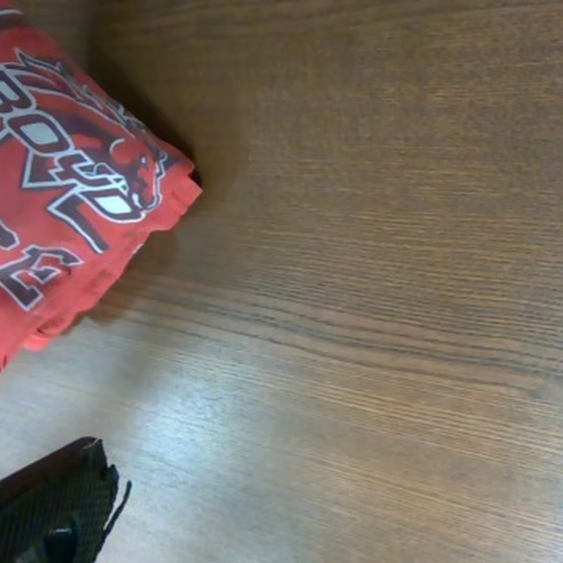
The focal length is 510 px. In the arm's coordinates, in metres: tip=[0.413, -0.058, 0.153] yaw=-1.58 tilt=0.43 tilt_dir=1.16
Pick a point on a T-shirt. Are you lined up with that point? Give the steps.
T-shirt: at (16, 185)
Spot straight below the gripper: (479, 271)
Error right in the image: about -0.210 m
Error up in the image: about 0.038 m
Image right, in the arm's axes = (cos(yaw), sin(yaw)) = (cos(-1.58), sin(-1.58)) = (-0.009, -1.000)
Image up, in the arm's axes = (-sin(yaw), cos(yaw)) = (1.000, -0.009)
Move = error right * image right + error up * image up = -0.210 * (-0.009, -1.000) + 0.038 * (1.000, -0.009) = (0.040, 0.210) m
New position = tip + move = (0.413, -0.058) + (0.040, 0.210) = (0.453, 0.152) m
Distance to move = sqrt(0.040^2 + 0.210^2) = 0.214 m
Lined up (within 0.02 m)? 0.214 >= 0.02, so no
